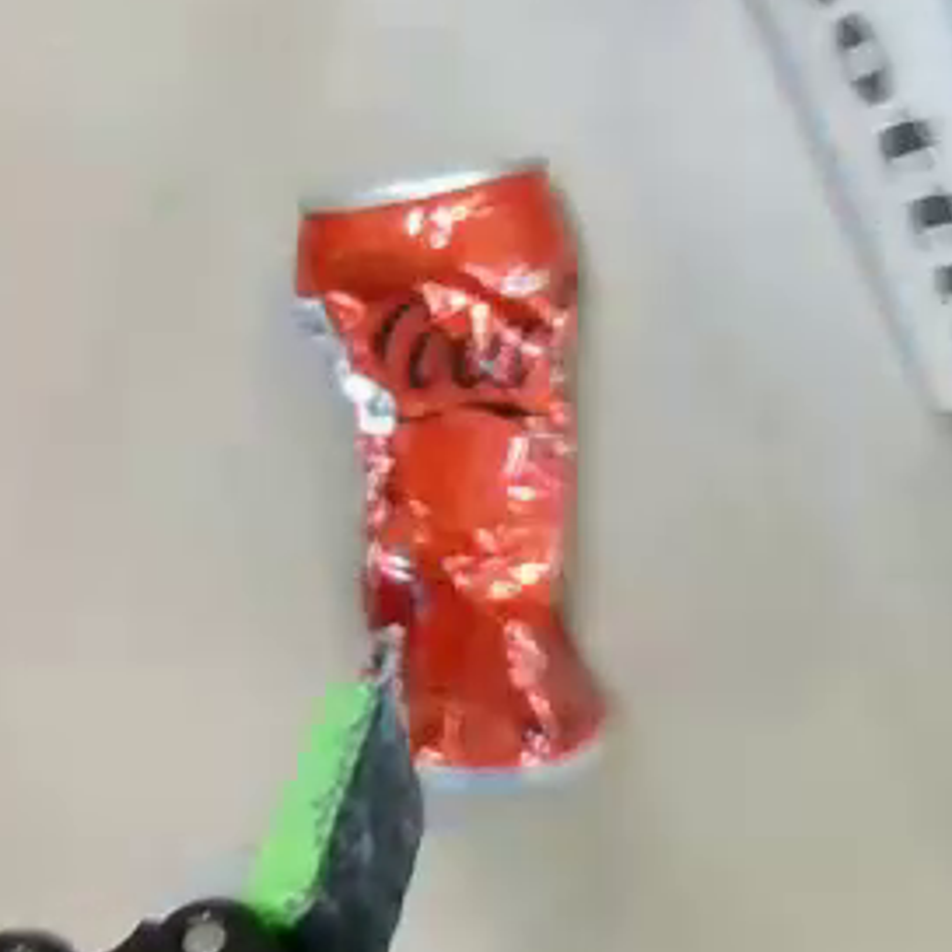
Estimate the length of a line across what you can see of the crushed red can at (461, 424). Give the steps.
Actual span ~ 12.3 cm
Endpoints: (421, 185), (519, 771)
Span in the image = sqrt((519 - 421)**2 + (771 - 185)**2) = 594 px
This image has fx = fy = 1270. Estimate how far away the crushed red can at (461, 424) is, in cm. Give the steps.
Distance from the camera = focal length * actual span / span in the image = 1270 * 12.3 / 594 = 26.3 cm
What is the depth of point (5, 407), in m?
0.296
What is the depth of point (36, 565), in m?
0.299
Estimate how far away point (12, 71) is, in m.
0.287
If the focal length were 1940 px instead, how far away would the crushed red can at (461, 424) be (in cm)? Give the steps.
Distance from the camera = focal length * actual span / span in the image = 1940 * 12.3 / 594 = 40.2 cm
